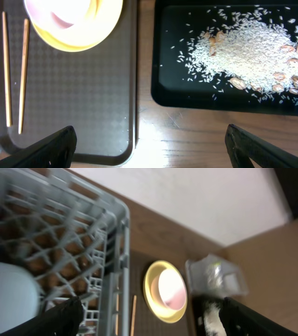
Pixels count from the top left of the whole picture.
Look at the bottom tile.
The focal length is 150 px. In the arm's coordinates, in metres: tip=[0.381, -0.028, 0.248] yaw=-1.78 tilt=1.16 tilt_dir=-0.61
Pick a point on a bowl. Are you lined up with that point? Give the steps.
Bowl: at (16, 294)
Where the gripper would land if lowered vertically: (51, 328)
Offset right in the picture ≈ -0.064 m
Offset up in the picture ≈ 0.027 m
Picture right, in the arm's axes = (cos(yaw), sin(yaw)) = (cos(-1.78), sin(-1.78)) = (-0.208, -0.978)
Picture up, in the arm's axes = (-sin(yaw), cos(yaw)) = (0.978, -0.208)
Move = offset right × picture right + offset up × picture up = -0.064 × (-0.208, -0.978) + 0.027 × (0.978, -0.208) = (0.040, 0.057) m
New position = tip + move = (0.381, -0.028) + (0.040, 0.057) = (0.421, 0.029) m
Distance to move = √(0.040² + 0.057²) = 0.070 m
Lined up (within 0.02 m)? 0.070 ≥ 0.02, so no
